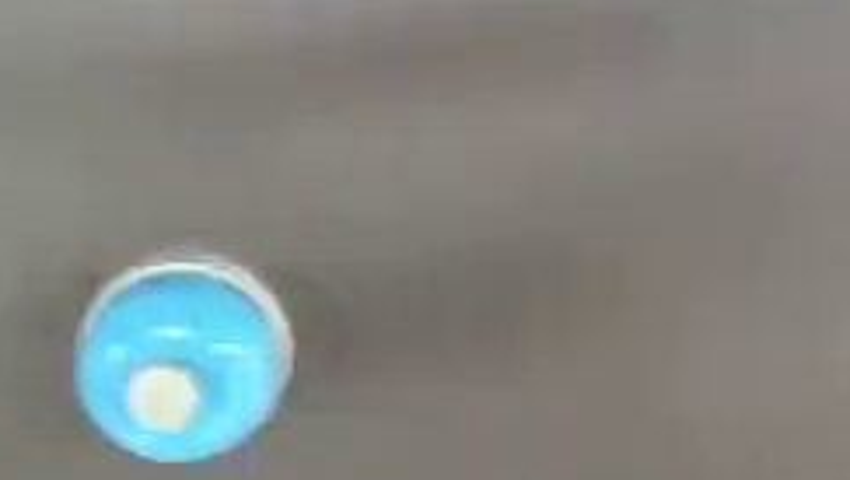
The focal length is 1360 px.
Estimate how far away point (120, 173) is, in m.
0.412
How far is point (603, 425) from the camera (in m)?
0.438
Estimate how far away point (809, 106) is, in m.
0.412
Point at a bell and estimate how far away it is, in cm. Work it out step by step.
Location: (183, 366)
Opposite edges: (75, 359), (292, 359)
Apparent size = 292 - 75 = 217 px
Physical size ≈ 6.4 cm
Depth = focal length × physical size / apparent size = 1360 × 6.4 / 217 = 40.1 cm
